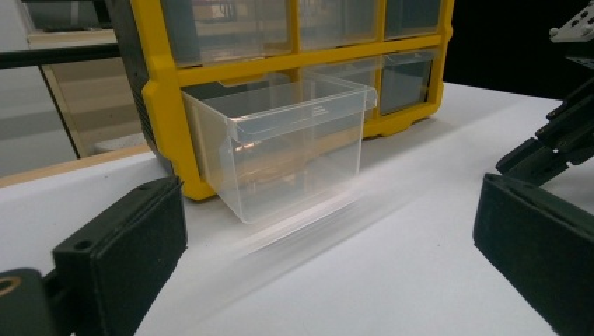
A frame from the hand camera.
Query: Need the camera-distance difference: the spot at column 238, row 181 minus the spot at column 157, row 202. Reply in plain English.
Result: The spot at column 238, row 181 is 0.122 m farther back.
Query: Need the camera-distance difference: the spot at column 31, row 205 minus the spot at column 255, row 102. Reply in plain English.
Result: The spot at column 31, row 205 is 0.039 m farther back.
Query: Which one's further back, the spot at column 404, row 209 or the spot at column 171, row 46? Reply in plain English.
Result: The spot at column 404, row 209, by depth.
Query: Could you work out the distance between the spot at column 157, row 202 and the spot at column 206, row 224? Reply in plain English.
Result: Estimated: 0.188 m.
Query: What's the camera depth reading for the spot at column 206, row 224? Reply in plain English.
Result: Its depth is about 0.260 m.
